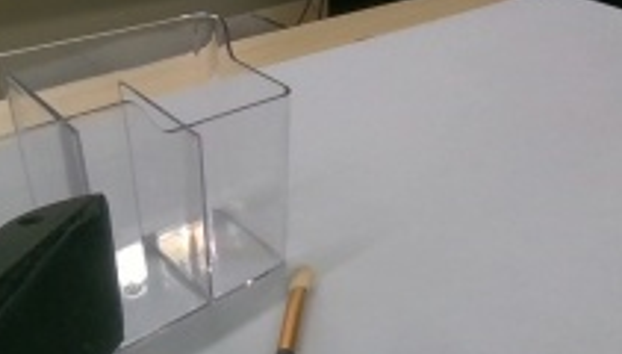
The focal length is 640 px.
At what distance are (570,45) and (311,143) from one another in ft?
0.964

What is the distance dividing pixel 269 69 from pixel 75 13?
4.009ft

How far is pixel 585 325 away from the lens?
0.867 feet

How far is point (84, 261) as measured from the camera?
3.23 inches

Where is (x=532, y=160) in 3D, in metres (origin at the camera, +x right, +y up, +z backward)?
(0.134, 0.010, -0.378)

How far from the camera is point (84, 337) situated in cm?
8.2

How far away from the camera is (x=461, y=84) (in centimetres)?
47.1

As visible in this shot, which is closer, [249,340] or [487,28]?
[249,340]

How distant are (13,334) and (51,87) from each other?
0.634ft

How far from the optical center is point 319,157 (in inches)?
14.77

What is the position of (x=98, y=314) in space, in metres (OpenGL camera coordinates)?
(-0.027, -0.018, -0.085)

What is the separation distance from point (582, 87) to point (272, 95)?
31.2 centimetres

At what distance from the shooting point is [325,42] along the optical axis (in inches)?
23.05

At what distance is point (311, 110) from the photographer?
425 mm

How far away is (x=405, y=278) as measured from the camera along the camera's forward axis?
0.944ft

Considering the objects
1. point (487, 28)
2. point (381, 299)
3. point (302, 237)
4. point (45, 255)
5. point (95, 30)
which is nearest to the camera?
point (45, 255)

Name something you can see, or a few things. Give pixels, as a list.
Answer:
- clear plastic organizer (92, 166)

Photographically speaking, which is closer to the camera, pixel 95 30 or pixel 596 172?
pixel 596 172
